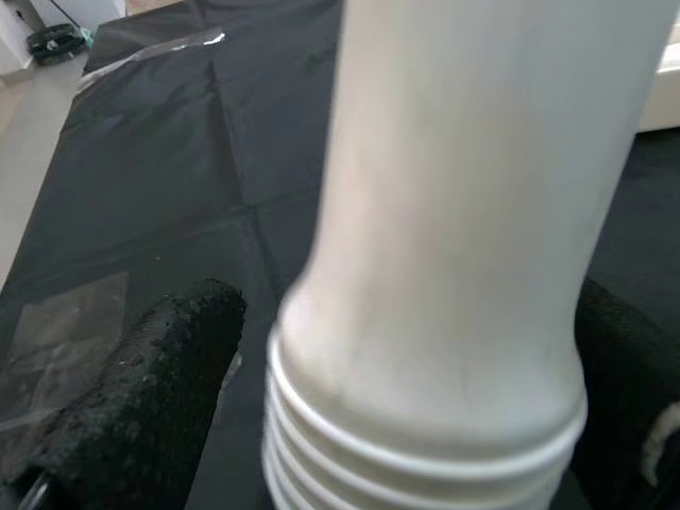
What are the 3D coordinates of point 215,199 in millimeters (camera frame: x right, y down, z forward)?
(-71, -31, 241)

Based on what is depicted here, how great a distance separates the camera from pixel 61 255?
23.3 cm

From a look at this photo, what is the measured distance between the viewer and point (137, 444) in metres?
0.06

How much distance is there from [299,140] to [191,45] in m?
0.25

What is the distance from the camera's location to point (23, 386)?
17.8 centimetres

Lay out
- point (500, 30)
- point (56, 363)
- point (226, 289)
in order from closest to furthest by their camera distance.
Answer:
point (500, 30) → point (226, 289) → point (56, 363)

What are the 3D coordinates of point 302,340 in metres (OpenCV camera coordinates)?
(-0.006, 0.012, 0.061)

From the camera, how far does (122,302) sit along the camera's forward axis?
0.655 ft

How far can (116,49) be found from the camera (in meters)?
0.47

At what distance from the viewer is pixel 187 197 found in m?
0.25

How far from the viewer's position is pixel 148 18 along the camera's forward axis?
0.54 meters

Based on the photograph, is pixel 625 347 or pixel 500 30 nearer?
pixel 500 30

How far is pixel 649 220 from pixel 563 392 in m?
0.15

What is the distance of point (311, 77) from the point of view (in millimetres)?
327

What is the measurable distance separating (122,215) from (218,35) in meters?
0.28

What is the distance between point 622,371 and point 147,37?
0.56 metres

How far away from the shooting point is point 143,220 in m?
0.24

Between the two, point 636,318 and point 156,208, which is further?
point 156,208

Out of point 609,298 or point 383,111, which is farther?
point 609,298

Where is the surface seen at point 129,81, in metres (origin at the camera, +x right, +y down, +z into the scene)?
(-0.197, -0.160, 0.396)

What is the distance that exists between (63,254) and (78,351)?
2.92 inches

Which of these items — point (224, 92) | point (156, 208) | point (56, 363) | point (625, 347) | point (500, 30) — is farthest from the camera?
point (224, 92)

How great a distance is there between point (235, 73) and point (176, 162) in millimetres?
124
